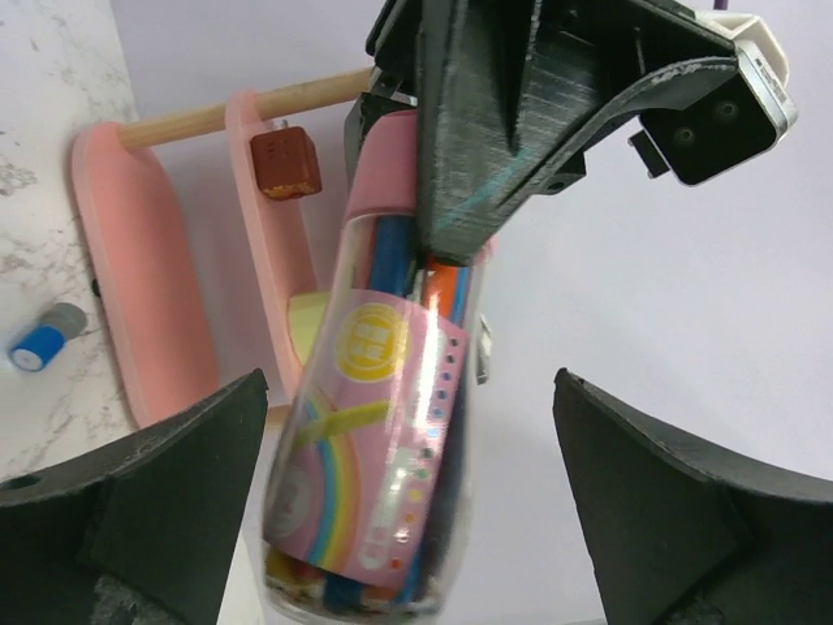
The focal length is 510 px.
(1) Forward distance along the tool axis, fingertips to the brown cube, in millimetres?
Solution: 362
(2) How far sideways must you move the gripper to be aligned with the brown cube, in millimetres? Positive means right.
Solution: -123
